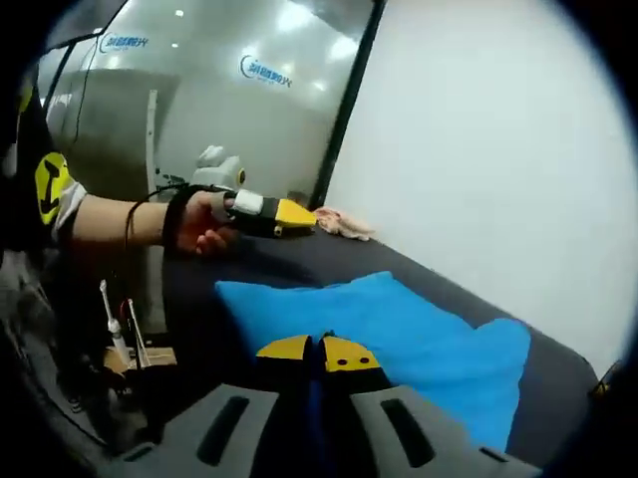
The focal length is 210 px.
So is the spot at pixel x=488, y=178 further from the camera than 8.1 in, would you say? True or false?
Answer:
true
Let me check the distance from the spot at pixel x=381, y=159 to the spot at pixel x=409, y=213.
Answer:
10.3 in
In the actual world, the spot at pixel x=496, y=277 is how far from the spot at pixel x=416, y=90?
Answer:
30.5 in
What depth would a depth sensor at the camera report for the spot at pixel x=381, y=159?
Answer:
31.5 in
For the spot at pixel x=416, y=90 and the spot at pixel x=373, y=256, whose distance to the camera is larger?
Answer:
the spot at pixel x=416, y=90
